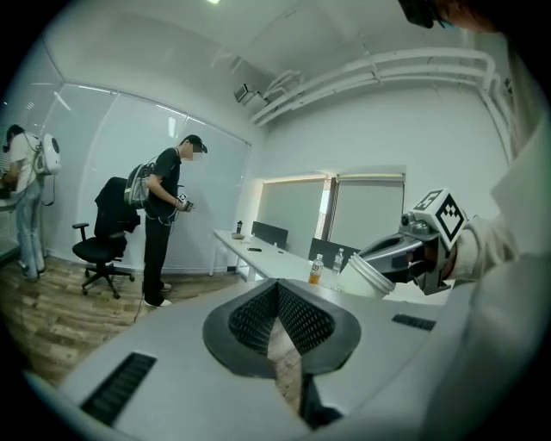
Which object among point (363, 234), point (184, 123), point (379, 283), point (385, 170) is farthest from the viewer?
point (184, 123)

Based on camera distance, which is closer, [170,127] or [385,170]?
[385,170]

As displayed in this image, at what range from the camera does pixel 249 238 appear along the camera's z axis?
1.826 meters

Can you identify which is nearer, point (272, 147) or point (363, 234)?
point (363, 234)

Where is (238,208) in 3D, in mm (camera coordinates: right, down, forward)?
(-658, -159, 2174)

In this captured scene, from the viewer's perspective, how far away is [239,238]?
1.631m

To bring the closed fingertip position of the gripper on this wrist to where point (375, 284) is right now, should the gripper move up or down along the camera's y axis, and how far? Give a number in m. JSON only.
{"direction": "down", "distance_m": 0.031}

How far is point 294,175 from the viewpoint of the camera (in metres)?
1.715

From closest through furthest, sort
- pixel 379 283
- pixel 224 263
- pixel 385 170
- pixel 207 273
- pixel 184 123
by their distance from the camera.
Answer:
1. pixel 379 283
2. pixel 385 170
3. pixel 184 123
4. pixel 207 273
5. pixel 224 263

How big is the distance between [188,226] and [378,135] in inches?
100.68

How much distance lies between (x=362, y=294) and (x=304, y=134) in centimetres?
201.0

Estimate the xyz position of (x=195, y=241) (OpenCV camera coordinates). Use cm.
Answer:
(-123.2, 35.7, 176.7)

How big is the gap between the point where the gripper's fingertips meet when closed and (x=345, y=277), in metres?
0.108

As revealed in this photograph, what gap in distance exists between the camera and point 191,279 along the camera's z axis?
1.581 meters

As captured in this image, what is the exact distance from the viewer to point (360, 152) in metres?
1.087

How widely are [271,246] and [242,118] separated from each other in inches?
88.00

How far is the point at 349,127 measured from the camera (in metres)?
1.188

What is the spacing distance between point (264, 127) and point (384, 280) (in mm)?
2865

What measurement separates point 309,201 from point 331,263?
82.5cm

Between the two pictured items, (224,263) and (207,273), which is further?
(224,263)

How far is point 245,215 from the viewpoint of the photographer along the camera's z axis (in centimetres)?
227.9

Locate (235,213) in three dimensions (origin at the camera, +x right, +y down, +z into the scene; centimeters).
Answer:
(-71.1, -8.4, 214.8)

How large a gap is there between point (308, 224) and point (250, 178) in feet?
4.415

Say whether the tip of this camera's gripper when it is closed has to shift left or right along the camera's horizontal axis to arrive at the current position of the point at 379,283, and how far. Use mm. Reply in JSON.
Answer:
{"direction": "right", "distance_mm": 120}

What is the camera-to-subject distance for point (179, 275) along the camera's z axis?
1.569m

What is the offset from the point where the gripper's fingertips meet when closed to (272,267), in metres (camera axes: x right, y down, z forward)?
(-0.045, 0.325, 0.847)

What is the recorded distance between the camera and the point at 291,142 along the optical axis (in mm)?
1818
